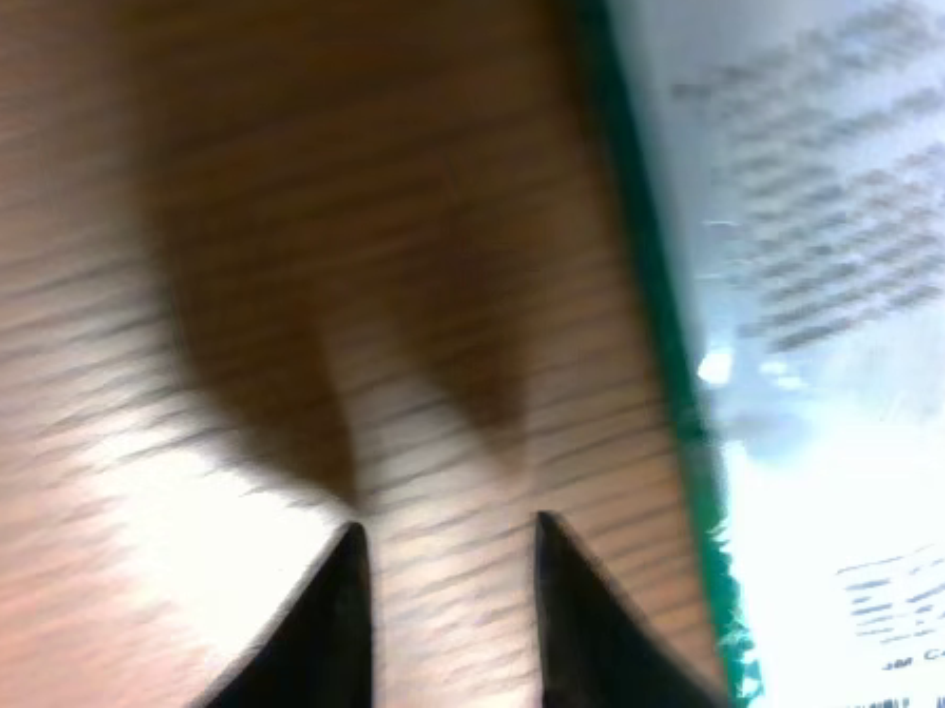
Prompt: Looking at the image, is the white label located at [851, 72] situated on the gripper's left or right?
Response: Right, judging by the image.

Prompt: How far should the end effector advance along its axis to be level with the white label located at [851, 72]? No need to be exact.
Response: Around 1 inch to go.

